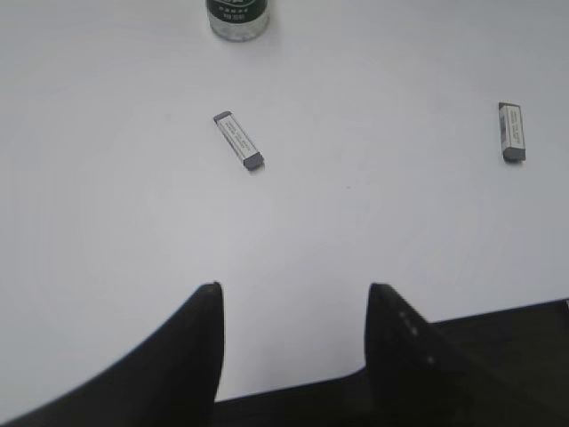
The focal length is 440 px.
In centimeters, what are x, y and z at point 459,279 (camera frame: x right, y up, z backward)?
(13.2, -6.2, -33.4)

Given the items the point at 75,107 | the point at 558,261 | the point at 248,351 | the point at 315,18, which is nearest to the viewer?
the point at 248,351

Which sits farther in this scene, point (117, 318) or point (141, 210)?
point (141, 210)

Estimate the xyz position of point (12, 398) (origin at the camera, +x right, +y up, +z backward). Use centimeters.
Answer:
(-17.6, -13.1, -28.6)

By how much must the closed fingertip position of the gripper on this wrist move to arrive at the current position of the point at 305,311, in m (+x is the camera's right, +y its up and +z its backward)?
(0.013, -0.051, -0.197)

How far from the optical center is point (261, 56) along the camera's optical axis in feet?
1.383

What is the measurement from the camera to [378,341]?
0.105 m

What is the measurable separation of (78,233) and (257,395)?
17.9 centimetres

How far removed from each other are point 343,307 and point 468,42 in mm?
298

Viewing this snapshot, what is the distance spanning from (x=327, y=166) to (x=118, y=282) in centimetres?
18.8

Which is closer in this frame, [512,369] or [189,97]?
[512,369]

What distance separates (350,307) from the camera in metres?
0.321

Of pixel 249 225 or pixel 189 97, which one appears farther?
pixel 189 97

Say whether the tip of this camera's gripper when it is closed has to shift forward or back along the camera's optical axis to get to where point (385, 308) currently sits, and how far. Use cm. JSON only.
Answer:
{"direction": "back", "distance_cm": 2.0}

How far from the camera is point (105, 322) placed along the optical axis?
12.17 inches

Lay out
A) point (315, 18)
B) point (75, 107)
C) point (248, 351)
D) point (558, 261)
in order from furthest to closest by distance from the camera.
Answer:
point (315, 18) → point (75, 107) → point (558, 261) → point (248, 351)

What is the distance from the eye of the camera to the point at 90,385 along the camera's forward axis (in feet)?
0.237

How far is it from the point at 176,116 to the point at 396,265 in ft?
0.740

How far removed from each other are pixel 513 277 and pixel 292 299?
0.558ft

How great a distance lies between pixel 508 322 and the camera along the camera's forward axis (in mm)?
322

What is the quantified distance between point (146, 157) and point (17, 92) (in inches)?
5.34

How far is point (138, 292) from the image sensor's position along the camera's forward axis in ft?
1.047

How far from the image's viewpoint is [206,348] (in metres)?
0.098

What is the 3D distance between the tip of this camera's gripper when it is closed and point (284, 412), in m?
0.201

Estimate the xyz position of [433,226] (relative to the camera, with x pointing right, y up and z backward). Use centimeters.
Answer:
(11.9, -2.3, -35.2)

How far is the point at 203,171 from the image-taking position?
1.197 feet

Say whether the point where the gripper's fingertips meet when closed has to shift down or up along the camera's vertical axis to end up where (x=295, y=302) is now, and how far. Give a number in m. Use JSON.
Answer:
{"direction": "down", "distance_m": 0.045}
